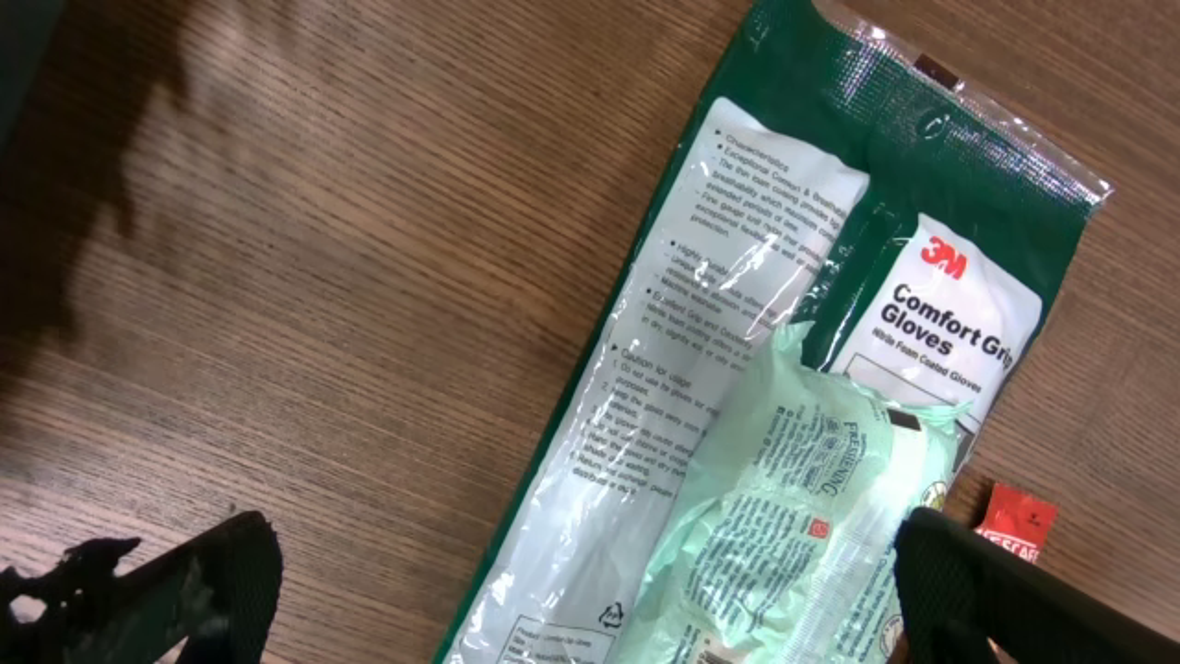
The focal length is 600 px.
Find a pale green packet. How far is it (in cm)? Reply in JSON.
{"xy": [817, 460], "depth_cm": 15.1}
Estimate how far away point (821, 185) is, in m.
0.18
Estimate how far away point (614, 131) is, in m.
0.18
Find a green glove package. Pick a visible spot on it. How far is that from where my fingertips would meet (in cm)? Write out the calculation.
Where the fingertips would meet: at (586, 545), depth ~ 9.5 cm
Green glove package: at (871, 211), depth ~ 18.0 cm
Ahead = object depth - fingertip depth = 18.0 - 9.5 = 8.5 cm
Right of the fingertips ~ 8.5 cm
Down from the fingertips ~ -7.1 cm
Total distance = sqrt(ahead**2 + right**2 + down**2) = sqrt(8.5**2 + 8.5**2 + (-7.1)**2) = 14.0 cm
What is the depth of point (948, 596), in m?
0.08
